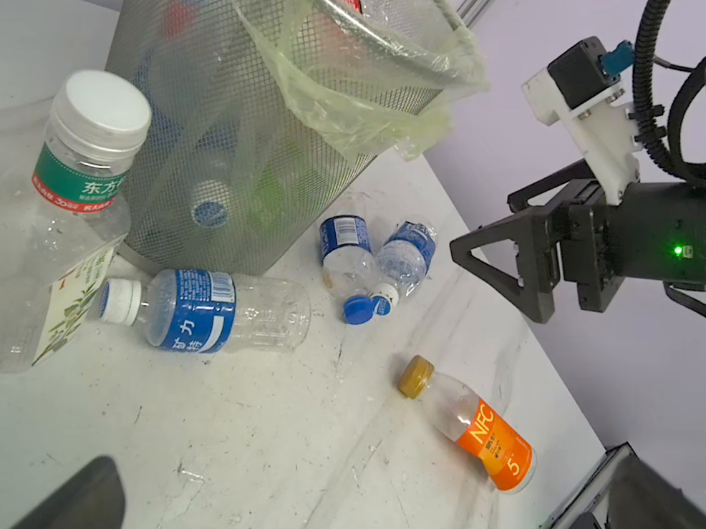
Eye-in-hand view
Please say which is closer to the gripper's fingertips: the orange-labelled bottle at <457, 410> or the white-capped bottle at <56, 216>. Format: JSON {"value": "white-capped bottle"}
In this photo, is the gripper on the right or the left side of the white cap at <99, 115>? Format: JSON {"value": "right"}
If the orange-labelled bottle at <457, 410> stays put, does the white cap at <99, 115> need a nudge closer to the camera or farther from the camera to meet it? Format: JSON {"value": "farther"}
